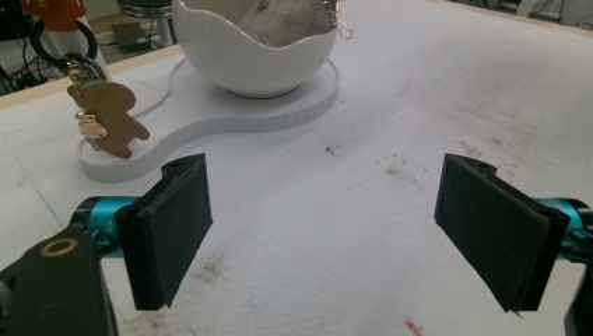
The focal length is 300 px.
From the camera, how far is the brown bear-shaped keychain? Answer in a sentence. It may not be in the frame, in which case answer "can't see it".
Along the camera's viewing axis, the brown bear-shaped keychain is 0.186 m out.
